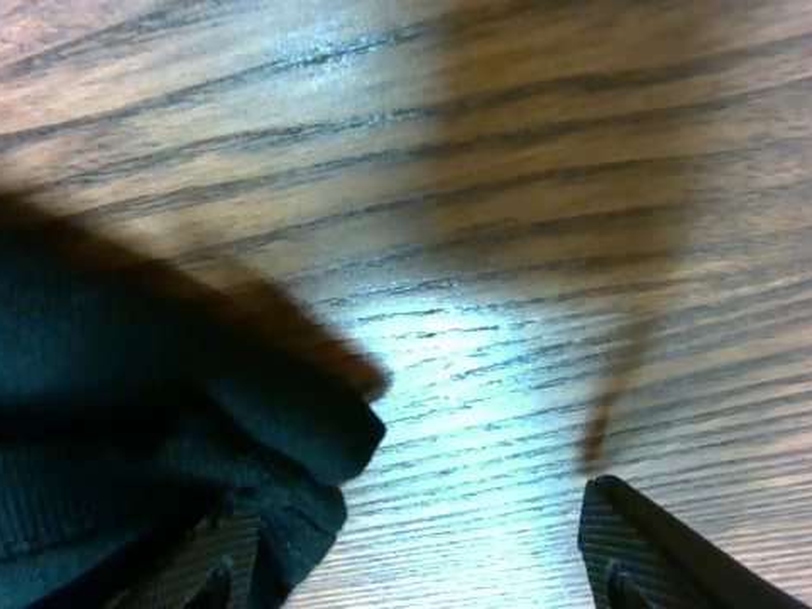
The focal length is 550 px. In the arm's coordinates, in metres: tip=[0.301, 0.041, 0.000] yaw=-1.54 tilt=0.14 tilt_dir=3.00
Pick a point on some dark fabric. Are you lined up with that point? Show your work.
Dark fabric: pixel (82, 405)
Spot straight below the gripper: (418, 457)
Gap right in the picture ≈ -0.052 m
Gap up in the picture ≈ 0.021 m
Picture right, in the arm's axes = (cos(yaw), sin(yaw)) = (cos(-1.54), sin(-1.54)) = (0.031, -1.000)
Picture up, in the arm's axes = (-sin(yaw), cos(yaw)) = (1.000, 0.031)
Move = gap right · picture right + gap up · picture up = -0.052 · (0.031, -1.000) + 0.021 · (1.000, 0.031) = (0.019, 0.053) m
Target = tip + move = (0.301, 0.041) + (0.019, 0.053) = (0.320, 0.094) m
Distance to move = √(0.019² + 0.053²) = 0.056 m
Lined up (within 0.02 m)? 0.056 ≥ 0.02, so no
